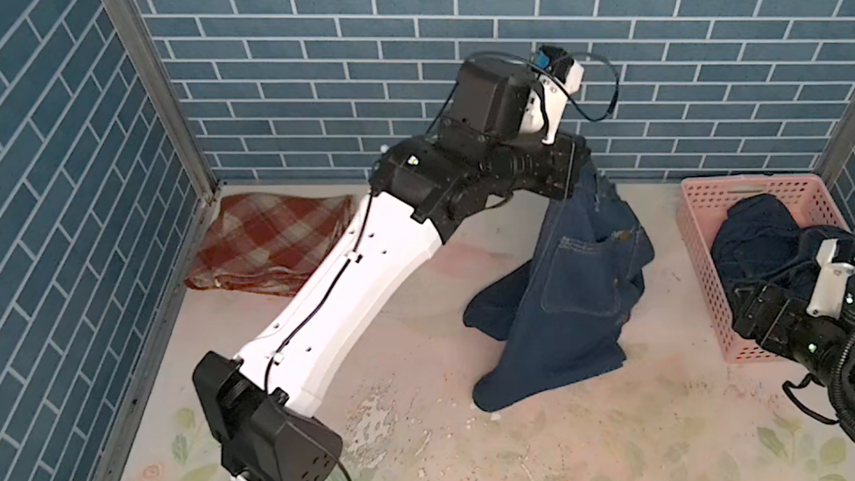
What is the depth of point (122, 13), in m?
0.974
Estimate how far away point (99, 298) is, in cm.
93.5
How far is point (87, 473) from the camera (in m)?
0.914
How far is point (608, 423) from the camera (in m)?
0.934
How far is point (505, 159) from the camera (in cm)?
60.7
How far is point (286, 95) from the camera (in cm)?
112.7
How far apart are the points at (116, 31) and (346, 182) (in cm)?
45.6
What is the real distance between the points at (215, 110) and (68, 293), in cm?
41.8
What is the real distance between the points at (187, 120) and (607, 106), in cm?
85.8
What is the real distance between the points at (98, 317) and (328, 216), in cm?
38.3
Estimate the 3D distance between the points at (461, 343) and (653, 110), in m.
0.535
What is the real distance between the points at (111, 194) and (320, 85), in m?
0.367
